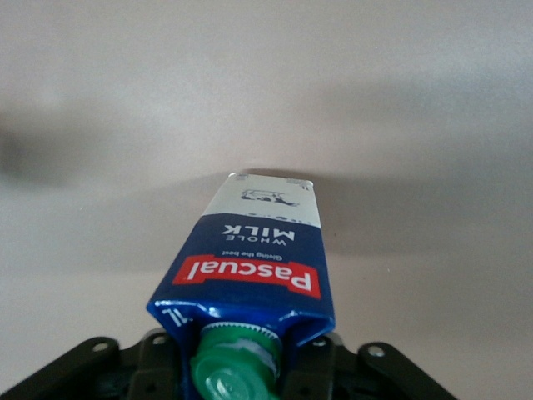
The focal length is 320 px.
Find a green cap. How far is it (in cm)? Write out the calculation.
Location: (236, 362)
Opposite edges: (191, 361), (278, 361)
Span in pixels = 278 - 191 = 87 px
Real span ≈ 3.0 cm
Distance = focal length × real span / span in pixels = 320 × 3.0 / 87 = 11.0 cm
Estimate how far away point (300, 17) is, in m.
0.273
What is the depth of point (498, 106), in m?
0.280
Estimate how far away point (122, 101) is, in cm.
30.5
